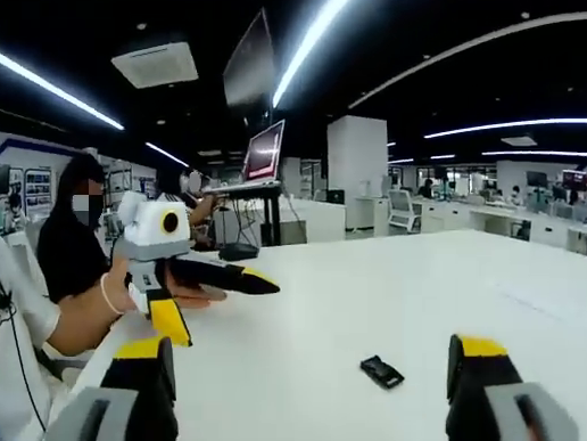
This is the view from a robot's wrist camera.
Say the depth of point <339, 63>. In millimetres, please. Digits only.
2976

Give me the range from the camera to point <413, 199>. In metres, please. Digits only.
3.412

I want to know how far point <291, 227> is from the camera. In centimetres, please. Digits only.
212.4

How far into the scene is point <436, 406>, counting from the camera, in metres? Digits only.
0.118

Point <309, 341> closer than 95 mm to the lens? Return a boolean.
false

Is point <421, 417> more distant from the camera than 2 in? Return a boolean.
true

